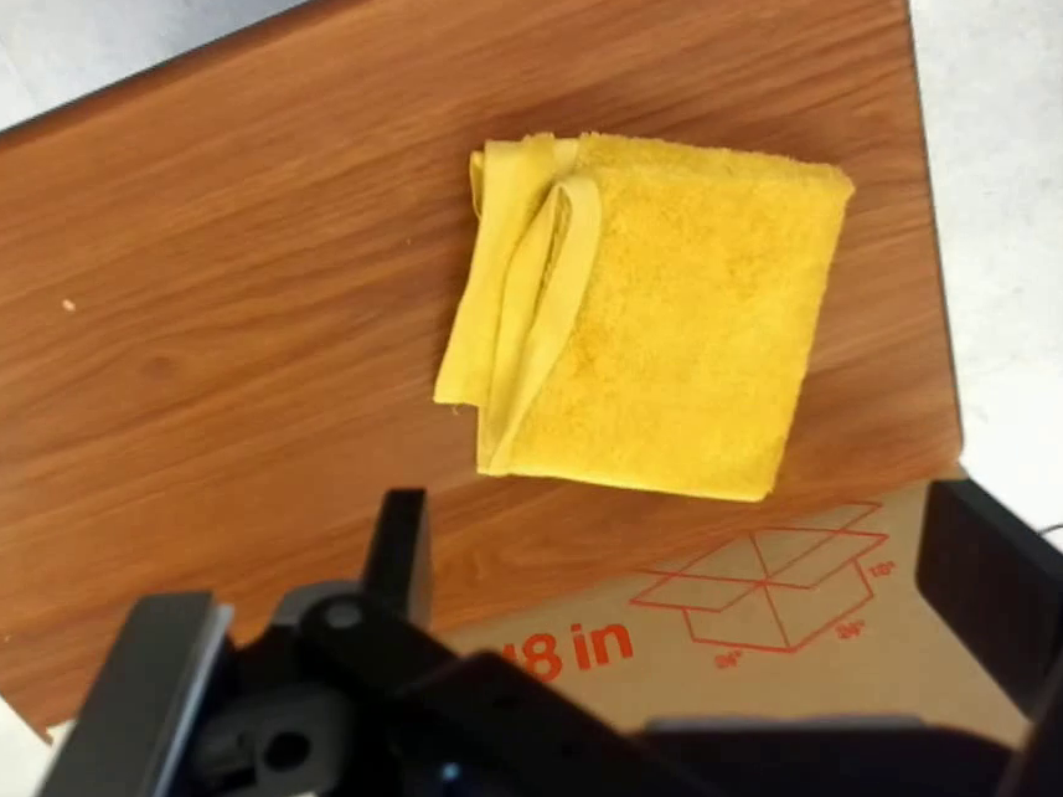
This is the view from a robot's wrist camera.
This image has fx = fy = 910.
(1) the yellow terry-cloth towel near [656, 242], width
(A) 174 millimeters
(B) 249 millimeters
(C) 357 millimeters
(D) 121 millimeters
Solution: (A) 174 millimeters
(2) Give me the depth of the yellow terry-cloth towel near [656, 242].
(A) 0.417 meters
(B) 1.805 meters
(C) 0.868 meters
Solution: (A) 0.417 meters
